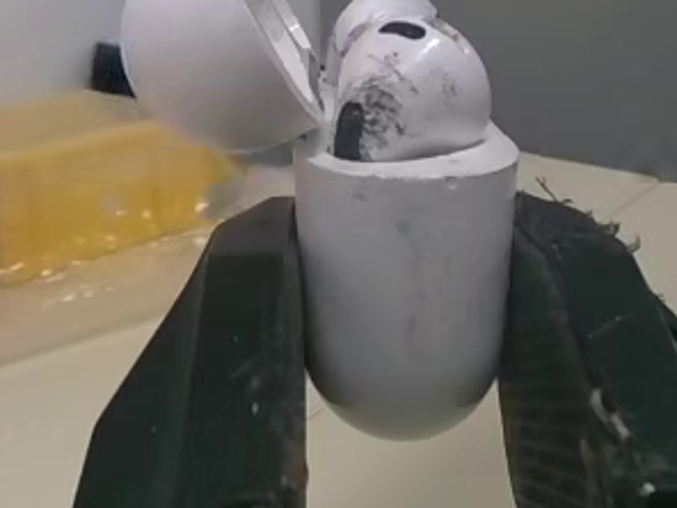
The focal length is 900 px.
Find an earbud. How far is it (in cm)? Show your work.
Location: (415, 99)
Opposite edges: (337, 89), (488, 89)
Span in pixels = 488 - 337 = 151 px
Real span ≈ 1.4 cm
Distance = focal length · real span / span in pixels = 900 · 1.4 / 151 = 8.3 cm
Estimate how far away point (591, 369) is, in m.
0.065
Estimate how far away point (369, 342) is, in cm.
8.0
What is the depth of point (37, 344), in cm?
43.0
